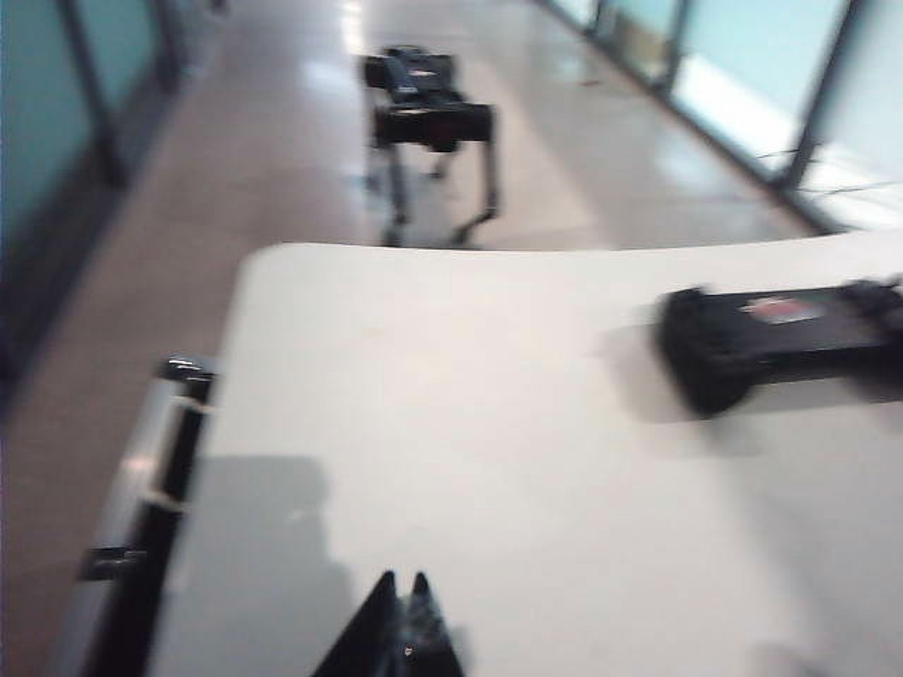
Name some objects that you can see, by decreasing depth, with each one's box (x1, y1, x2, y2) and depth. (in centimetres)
1. black quadruped robot: [361, 45, 499, 245], 173.2 cm
2. black quadruped robot: [656, 278, 903, 415], 45.6 cm

